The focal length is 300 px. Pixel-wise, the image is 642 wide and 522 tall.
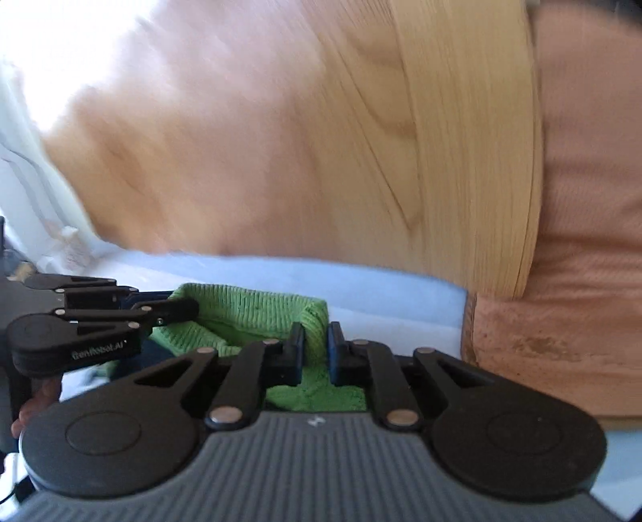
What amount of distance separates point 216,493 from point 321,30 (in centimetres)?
20.7

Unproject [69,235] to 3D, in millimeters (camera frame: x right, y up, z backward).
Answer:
(-494, 56, -443)

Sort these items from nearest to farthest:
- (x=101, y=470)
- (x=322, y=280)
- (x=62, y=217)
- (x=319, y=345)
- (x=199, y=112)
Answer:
(x=101, y=470)
(x=319, y=345)
(x=199, y=112)
(x=322, y=280)
(x=62, y=217)

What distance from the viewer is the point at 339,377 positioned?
3.56 inches

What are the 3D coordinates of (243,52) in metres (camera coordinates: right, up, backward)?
(-0.052, 0.150, -0.169)

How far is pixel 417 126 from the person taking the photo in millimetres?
161

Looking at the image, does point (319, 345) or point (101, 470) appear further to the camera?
point (319, 345)

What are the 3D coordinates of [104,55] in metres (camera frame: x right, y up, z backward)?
(-0.237, 0.234, -0.205)

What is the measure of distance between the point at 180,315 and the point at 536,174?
0.828 feet

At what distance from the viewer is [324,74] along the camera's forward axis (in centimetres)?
16.2

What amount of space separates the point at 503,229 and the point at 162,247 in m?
0.46

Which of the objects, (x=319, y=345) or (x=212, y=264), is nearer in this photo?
(x=319, y=345)

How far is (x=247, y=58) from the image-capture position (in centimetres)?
17.2

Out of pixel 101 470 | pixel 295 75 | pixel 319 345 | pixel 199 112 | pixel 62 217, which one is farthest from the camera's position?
pixel 62 217

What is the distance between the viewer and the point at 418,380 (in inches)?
3.15

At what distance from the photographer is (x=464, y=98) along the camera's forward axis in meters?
0.13

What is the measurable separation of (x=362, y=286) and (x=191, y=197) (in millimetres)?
215

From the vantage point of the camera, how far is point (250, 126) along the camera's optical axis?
216mm

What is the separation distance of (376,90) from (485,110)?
6.7cm

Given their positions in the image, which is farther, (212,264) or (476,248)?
(212,264)

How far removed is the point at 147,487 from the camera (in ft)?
0.11

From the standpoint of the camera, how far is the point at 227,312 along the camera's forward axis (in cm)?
18.8

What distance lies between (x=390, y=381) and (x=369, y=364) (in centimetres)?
1.2
